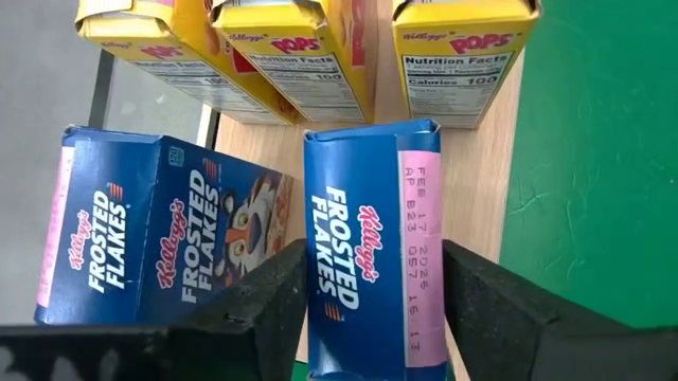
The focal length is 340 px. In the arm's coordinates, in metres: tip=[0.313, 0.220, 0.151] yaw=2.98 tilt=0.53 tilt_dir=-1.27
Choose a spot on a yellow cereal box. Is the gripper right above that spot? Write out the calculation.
Yellow cereal box: at (302, 38)
Where the gripper would land: (373, 253)
Error right in the picture: about -0.022 m
Error up in the picture: about 0.071 m
Picture right, in the arm's axes = (cos(yaw), sin(yaw)) = (cos(2.98), sin(2.98)) = (-0.987, 0.161)
Picture up, in the arm's axes = (-sin(yaw), cos(yaw)) = (-0.161, -0.987)
Move = error right * picture right + error up * picture up = -0.022 * (-0.987, 0.161) + 0.071 * (-0.161, -0.987) = (0.010, -0.074) m
Target = tip + move = (0.313, 0.220) + (0.010, -0.074) = (0.323, 0.146) m
Length of the move = sqrt(0.010^2 + (-0.074)^2) = 0.075 m
Lined up (within 0.02 m)? 0.075 >= 0.02, so no
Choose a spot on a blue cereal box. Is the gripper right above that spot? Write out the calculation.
Blue cereal box: at (371, 164)
Where the gripper would land: (373, 253)
Error right in the picture: about 0.003 m
Error up in the picture: about 0.024 m
Picture right, in the arm's axes = (cos(yaw), sin(yaw)) = (cos(2.98), sin(2.98)) = (-0.987, 0.161)
Picture up, in the arm's axes = (-sin(yaw), cos(yaw)) = (-0.161, -0.987)
Move = error right * picture right + error up * picture up = 0.003 * (-0.987, 0.161) + 0.024 * (-0.161, -0.987) = (-0.007, -0.023) m
Target = tip + move = (0.313, 0.220) + (-0.007, -0.023) = (0.306, 0.197) m
Length of the move = sqrt((-0.007)^2 + (-0.023)^2) = 0.024 m
Lined up (within 0.02 m)? 0.024 >= 0.02, so no
